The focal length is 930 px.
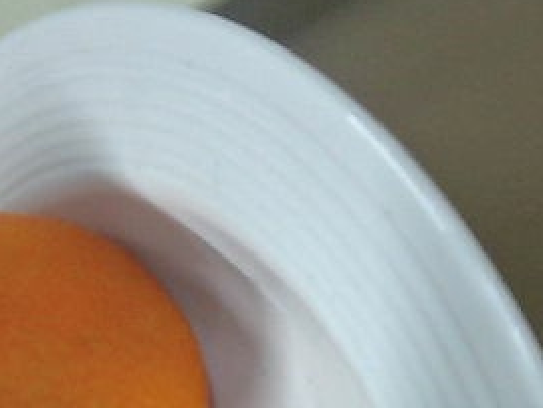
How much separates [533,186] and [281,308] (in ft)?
0.21

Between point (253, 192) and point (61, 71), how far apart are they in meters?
0.05

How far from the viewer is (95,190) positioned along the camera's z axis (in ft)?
0.53

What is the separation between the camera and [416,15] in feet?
0.65

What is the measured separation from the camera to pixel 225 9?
8.82 inches

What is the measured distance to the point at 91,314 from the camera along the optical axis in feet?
0.51

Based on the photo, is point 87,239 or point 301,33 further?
point 301,33

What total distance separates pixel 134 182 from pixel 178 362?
3.4 centimetres

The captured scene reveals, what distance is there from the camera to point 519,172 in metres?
0.19

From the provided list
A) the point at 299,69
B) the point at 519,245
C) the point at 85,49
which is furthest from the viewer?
the point at 519,245

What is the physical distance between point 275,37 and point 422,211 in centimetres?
11.3

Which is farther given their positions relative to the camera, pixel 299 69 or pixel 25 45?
pixel 25 45

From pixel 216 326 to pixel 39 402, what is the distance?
36mm

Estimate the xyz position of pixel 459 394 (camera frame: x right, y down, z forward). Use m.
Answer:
(0.023, 0.024, 0.113)

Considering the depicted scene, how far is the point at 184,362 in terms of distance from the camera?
0.17 m

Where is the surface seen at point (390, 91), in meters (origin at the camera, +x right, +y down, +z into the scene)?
(0.026, -0.024, 0.204)

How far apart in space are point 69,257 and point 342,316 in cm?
5.8

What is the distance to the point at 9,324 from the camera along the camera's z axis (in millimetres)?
149

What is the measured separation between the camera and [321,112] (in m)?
0.12

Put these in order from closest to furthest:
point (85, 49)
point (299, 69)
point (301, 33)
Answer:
point (299, 69)
point (85, 49)
point (301, 33)

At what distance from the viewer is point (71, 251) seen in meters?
0.16

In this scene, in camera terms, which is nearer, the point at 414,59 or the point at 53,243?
the point at 53,243

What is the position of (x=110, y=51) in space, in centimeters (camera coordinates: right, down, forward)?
(-2.4, -2.3, 15.0)
